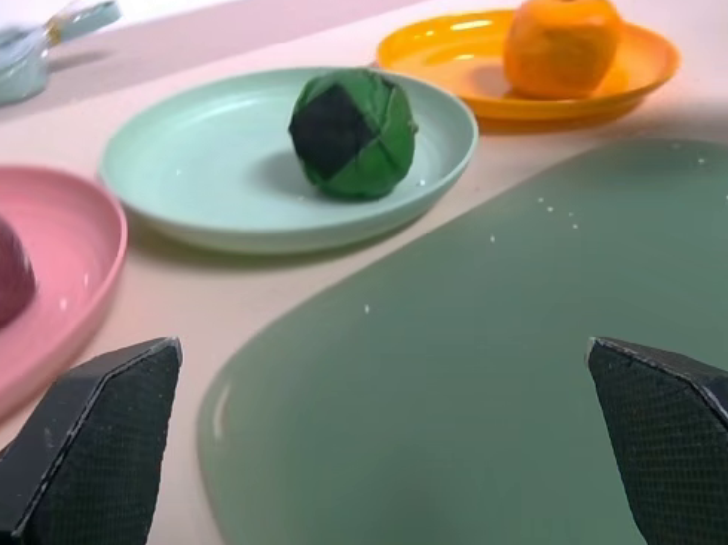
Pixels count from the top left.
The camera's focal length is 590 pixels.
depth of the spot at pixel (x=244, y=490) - 15.9 cm.
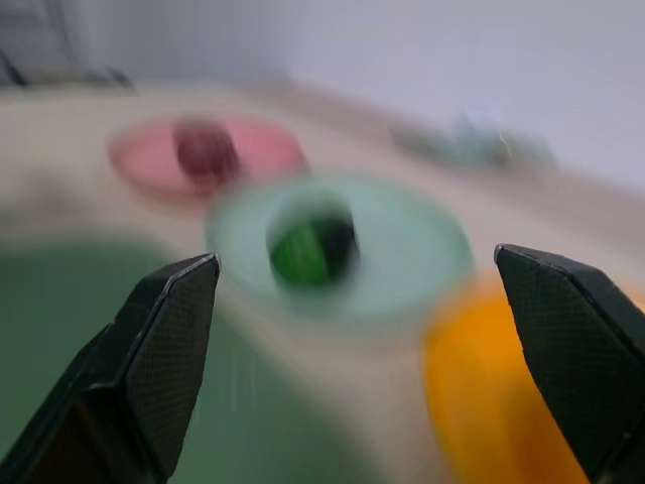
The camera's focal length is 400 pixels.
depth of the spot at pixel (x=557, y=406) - 7.6 cm.
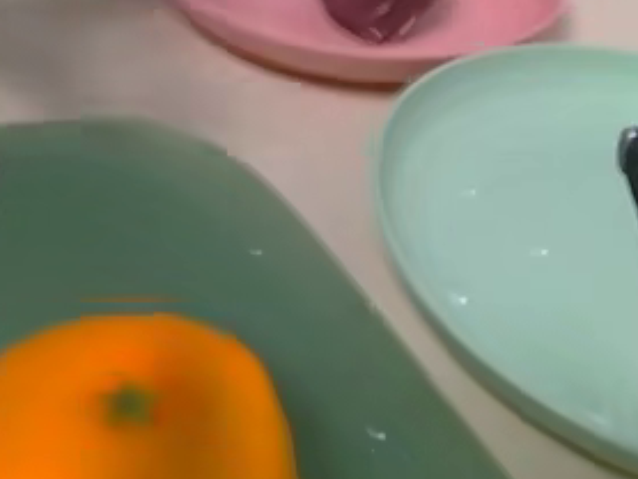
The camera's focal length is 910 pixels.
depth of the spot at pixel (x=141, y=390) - 17.5 cm.
